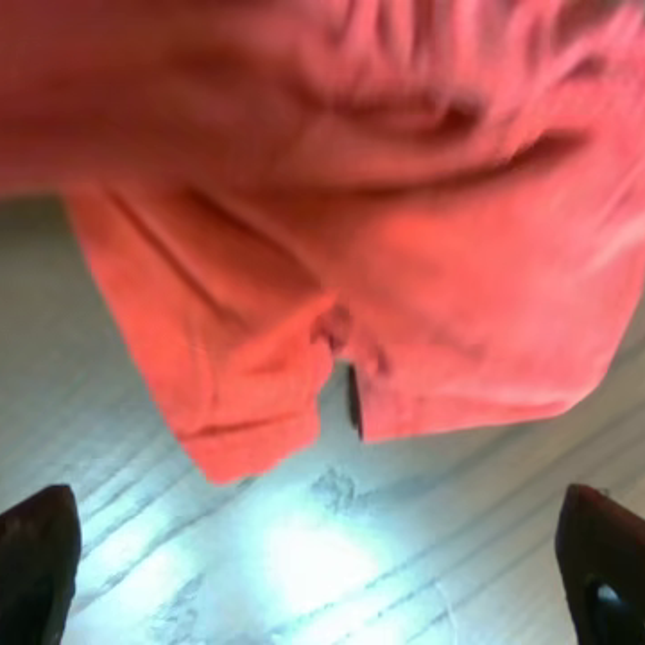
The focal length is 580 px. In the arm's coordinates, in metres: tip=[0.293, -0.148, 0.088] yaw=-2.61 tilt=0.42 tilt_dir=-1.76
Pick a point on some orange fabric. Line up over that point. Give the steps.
Orange fabric: pixel (353, 171)
Where the gripper would land: (232, 397)
Offset right in the picture ≈ 0.038 m
Offset up in the picture ≈ 0.070 m
Picture right, in the arm's axes = (cos(yaw), sin(yaw)) = (cos(-2.61), sin(-2.61)) = (-0.862, -0.507)
Picture up, in the arm's axes = (-sin(yaw), cos(yaw)) = (0.507, -0.862)
Move = offset right * picture right + offset up * picture up = 0.038 * (-0.862, -0.507) + 0.070 * (0.507, -0.862) = (0.003, -0.080) m
Goal = tip + move = (0.293, -0.148) + (0.003, -0.080) = (0.296, -0.228) m
Length of the move = sqrt(0.003^2 + (-0.080)^2) = 0.080 m
Lined up to begin with (within 0.02 m)? 0.080 >= 0.02, so no
